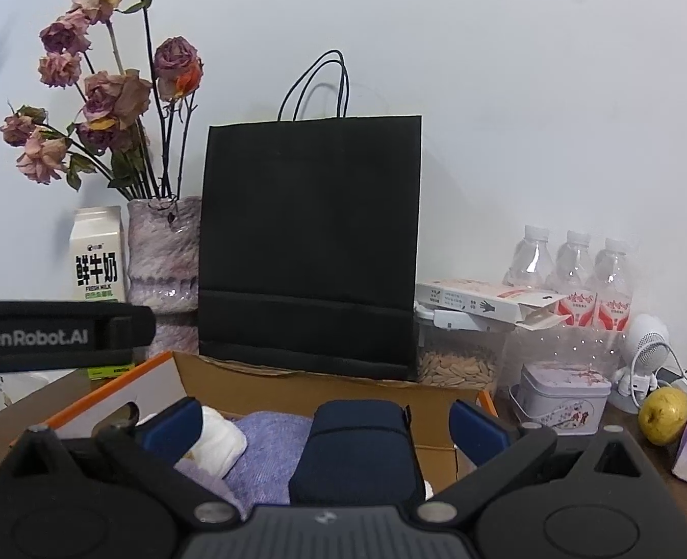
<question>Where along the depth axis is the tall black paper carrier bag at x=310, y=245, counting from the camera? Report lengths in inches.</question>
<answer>16.0in or so.</answer>
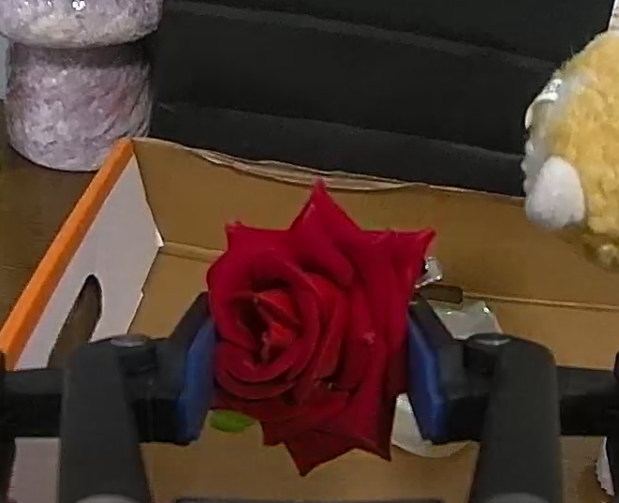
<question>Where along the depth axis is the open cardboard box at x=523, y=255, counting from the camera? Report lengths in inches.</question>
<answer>14.8in or so.</answer>
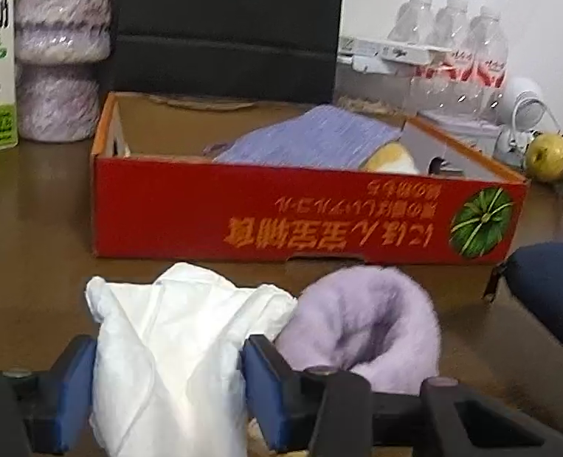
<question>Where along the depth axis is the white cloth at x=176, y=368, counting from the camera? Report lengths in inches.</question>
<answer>5.4in or so.</answer>
